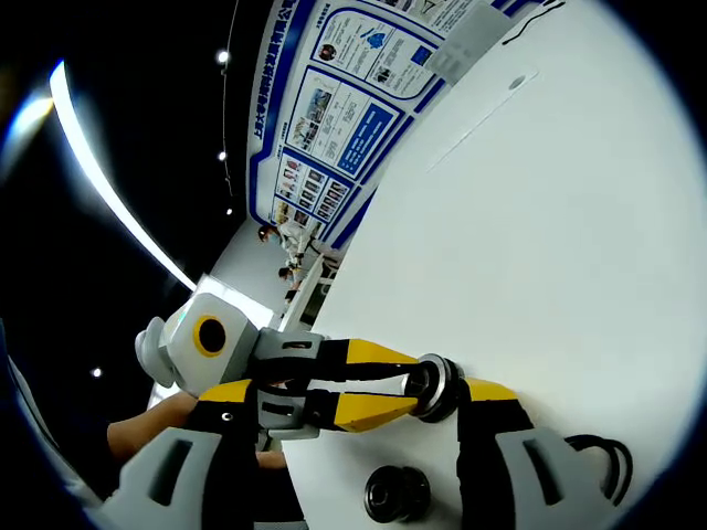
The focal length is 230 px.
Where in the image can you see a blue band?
[286, 52]

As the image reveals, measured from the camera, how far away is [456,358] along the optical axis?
137mm

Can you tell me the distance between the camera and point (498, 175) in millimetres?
184

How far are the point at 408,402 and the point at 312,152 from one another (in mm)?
2877

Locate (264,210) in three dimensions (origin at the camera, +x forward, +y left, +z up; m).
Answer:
(3.799, 1.656, 1.118)

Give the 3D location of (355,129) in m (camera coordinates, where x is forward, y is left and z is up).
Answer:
(2.080, 0.029, 1.482)

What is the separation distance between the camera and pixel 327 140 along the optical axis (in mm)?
2293

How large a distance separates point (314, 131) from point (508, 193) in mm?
2624

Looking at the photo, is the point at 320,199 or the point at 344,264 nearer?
the point at 344,264

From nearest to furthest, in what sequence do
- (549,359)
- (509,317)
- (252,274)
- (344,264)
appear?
1. (549,359)
2. (509,317)
3. (344,264)
4. (252,274)

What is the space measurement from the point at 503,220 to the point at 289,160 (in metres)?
3.066

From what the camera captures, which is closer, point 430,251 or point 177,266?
point 430,251

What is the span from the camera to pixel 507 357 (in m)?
0.101

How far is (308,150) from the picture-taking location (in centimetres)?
247.6

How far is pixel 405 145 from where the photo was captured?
88.5 centimetres

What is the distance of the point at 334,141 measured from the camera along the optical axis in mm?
2289

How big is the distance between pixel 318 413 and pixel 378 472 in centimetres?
5.5

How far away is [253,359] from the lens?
0.527ft
